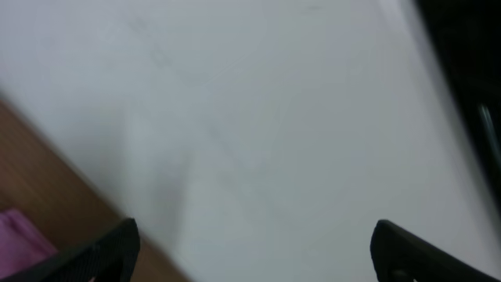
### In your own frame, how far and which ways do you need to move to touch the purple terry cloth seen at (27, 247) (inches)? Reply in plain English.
Should be 6.9 inches to the left, 3.5 inches down and 2.7 inches forward.

